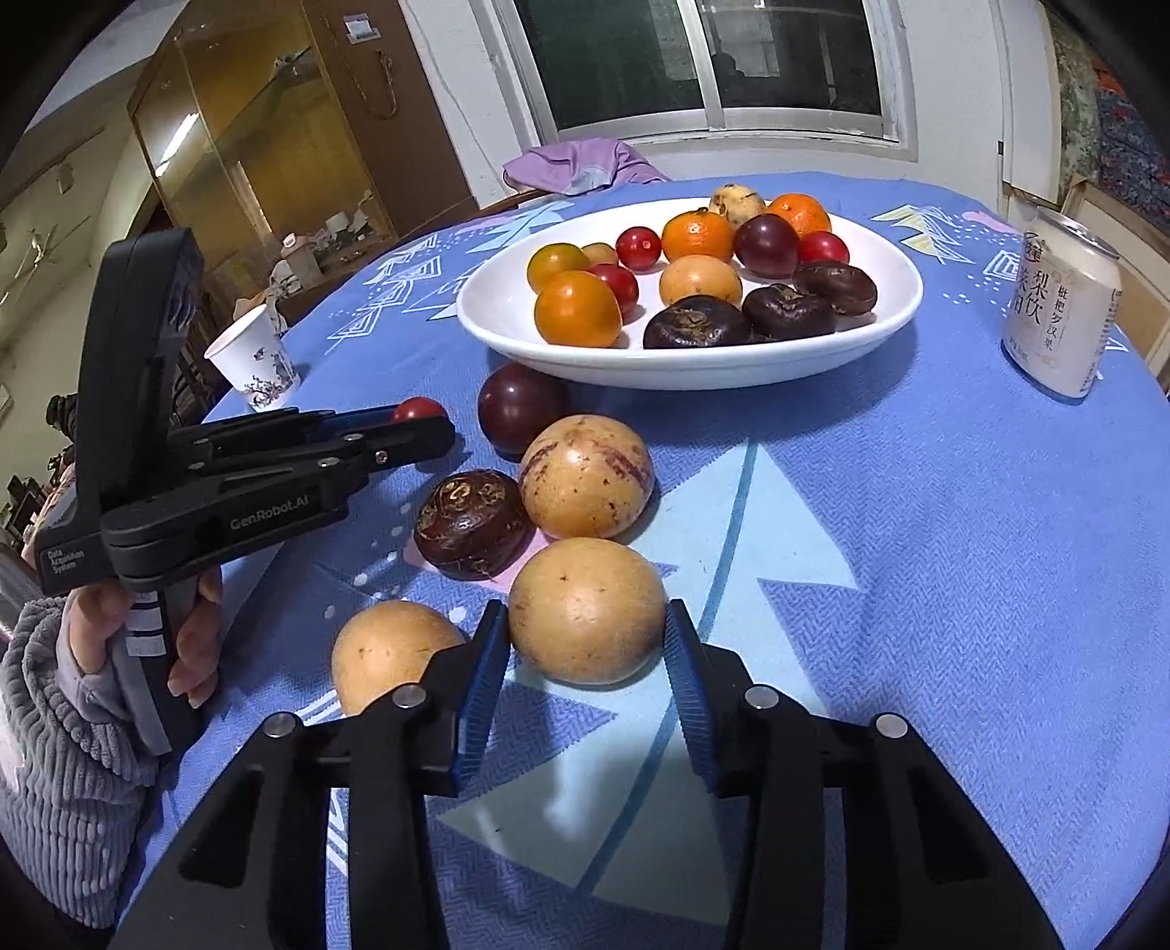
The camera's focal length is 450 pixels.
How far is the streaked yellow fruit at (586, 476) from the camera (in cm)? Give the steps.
True span ≈ 4.3 cm
Edge pixels: (520, 476), (654, 476)
Apparent span = 654 - 520 = 134 px
Distance from the camera = focal length · true span / apparent span = 450 · 4.3 / 134 = 14.4 cm
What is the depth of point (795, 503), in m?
0.144
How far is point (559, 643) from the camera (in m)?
0.109
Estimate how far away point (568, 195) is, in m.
0.937
